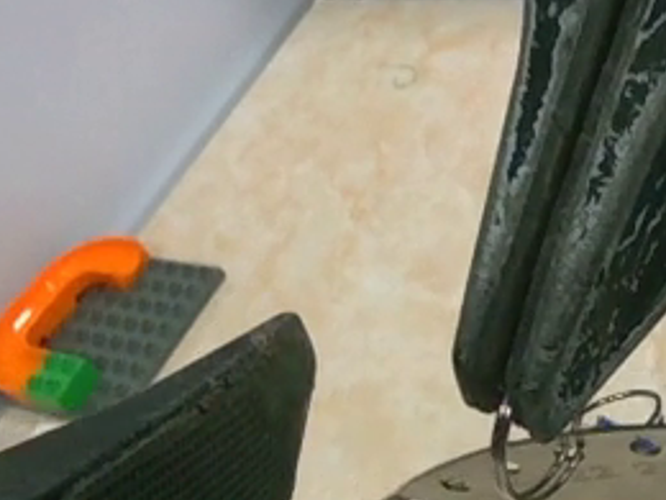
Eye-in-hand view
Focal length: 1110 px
Tell me how far into the scene the spot at [11, 355] sits, measured from the camera. (in mm) Number only.
811

Do you think the spot at [121, 457] or the spot at [106, 180] is closer to the camera?
spot at [121, 457]

Give me the range from the camera to the spot at [80, 224]. (in mm) Number only.
895

Compute the depth of the spot at [313, 37] in camera coordinates. (in mm) Number only.
981

